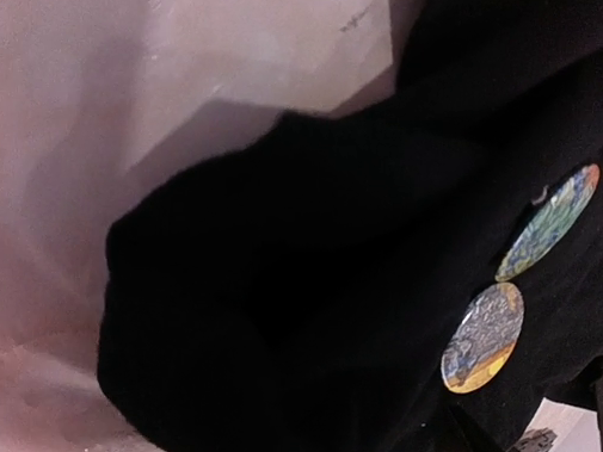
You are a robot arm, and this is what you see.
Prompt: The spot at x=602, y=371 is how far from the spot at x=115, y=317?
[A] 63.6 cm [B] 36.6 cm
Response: B

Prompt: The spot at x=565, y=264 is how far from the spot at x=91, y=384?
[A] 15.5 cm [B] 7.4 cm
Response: A

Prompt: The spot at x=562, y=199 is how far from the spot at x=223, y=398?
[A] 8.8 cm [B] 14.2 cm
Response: A

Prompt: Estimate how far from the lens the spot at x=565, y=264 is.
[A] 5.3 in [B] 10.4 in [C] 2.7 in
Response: A

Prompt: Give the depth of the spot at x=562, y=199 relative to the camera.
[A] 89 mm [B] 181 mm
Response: A

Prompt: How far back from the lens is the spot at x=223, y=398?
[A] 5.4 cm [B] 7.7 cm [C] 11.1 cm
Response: A

